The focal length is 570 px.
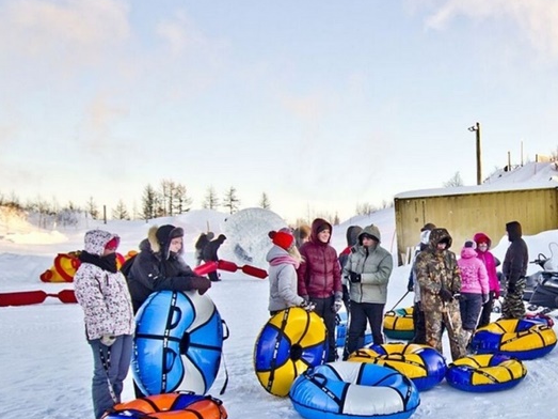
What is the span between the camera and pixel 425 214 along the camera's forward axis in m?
16.2

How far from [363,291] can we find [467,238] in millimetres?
10473

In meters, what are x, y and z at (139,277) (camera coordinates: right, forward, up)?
(-1.20, 4.96, -0.58)

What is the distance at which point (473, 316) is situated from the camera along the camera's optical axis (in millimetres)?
6855

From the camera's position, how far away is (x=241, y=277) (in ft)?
57.6

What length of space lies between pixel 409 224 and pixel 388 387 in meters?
12.6

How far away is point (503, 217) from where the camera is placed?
15.3 m

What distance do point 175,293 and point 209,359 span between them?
2.15 feet

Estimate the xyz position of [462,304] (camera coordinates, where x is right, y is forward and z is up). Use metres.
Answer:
(2.25, 6.92, -1.16)

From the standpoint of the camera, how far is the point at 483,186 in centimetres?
1601

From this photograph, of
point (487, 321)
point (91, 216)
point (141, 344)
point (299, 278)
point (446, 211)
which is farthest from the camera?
point (91, 216)

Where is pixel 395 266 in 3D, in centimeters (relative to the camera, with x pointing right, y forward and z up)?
(333, 1623, -164)

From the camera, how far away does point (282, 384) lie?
4.90 m

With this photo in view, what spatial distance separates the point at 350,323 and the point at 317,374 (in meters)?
1.71

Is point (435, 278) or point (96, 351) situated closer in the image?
point (96, 351)

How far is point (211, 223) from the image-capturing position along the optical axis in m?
38.8

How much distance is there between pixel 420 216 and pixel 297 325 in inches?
468

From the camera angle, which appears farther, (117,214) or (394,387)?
(117,214)

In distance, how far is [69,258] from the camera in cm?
1655

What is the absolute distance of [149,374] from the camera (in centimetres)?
463

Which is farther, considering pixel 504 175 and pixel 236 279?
pixel 504 175

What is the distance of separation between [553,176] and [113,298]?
48824 mm

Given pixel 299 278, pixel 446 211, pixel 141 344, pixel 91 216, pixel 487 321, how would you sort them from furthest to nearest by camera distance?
pixel 91 216, pixel 446 211, pixel 487 321, pixel 299 278, pixel 141 344
